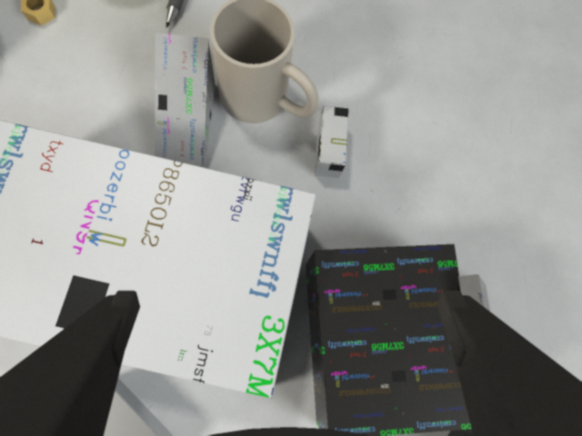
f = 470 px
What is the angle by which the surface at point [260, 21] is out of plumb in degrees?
0°
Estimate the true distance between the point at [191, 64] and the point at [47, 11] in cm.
17.3 centimeters
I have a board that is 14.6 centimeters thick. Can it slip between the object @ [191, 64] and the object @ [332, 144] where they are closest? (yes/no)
No
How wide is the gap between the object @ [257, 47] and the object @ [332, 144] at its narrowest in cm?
0.8 centimeters
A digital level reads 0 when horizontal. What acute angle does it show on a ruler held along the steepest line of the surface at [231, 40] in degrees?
90°
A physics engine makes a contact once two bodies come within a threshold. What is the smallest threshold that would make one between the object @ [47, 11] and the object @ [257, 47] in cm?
17.5 centimeters
